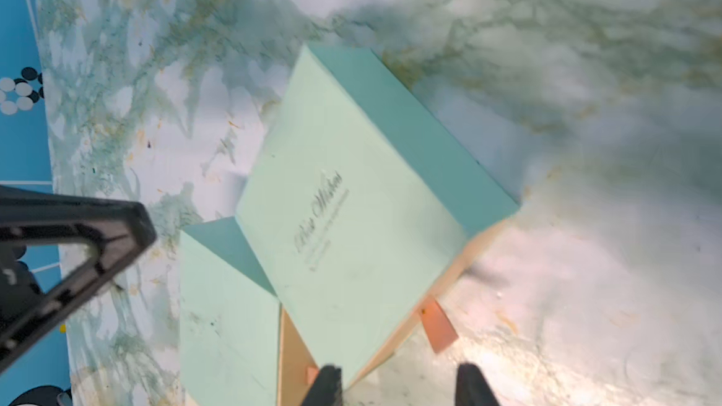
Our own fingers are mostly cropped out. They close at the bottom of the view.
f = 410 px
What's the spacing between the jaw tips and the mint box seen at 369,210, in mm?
54 millimetres.
